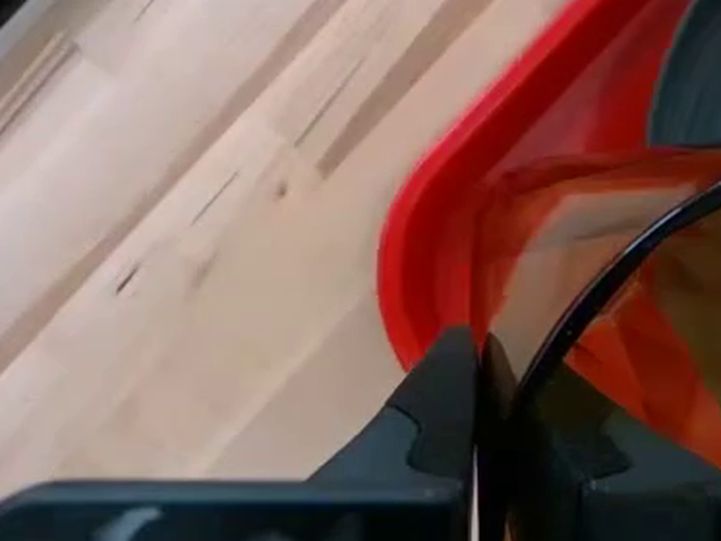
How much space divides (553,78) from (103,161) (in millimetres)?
186

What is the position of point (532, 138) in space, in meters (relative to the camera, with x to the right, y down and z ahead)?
(0.071, -0.054, 0.249)

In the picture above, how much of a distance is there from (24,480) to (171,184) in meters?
0.136

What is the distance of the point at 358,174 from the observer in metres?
0.259

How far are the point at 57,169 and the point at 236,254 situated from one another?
0.268 feet

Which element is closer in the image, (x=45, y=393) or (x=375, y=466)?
(x=375, y=466)

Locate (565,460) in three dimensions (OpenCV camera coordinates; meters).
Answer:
(0.021, 0.019, 0.062)

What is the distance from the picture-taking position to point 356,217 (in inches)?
10.22

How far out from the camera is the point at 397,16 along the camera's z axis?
0.255 metres

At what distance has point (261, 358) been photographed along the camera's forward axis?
0.869ft

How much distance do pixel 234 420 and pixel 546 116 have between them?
0.586 ft

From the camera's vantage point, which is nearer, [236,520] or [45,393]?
[236,520]

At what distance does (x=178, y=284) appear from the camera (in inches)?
10.51

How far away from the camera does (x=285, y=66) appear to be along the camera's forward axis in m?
0.260

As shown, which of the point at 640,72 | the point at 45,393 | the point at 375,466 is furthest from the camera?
the point at 45,393

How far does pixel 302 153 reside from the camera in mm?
261

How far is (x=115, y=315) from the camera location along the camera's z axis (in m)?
0.270

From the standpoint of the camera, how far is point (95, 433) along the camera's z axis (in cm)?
27.2

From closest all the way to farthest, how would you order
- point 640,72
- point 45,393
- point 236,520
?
1. point 236,520
2. point 640,72
3. point 45,393

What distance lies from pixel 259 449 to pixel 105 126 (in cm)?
14.7

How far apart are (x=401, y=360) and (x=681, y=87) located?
0.149 metres

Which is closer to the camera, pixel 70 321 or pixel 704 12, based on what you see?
pixel 704 12

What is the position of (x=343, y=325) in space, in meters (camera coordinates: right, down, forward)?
(-0.006, 0.022, 0.261)
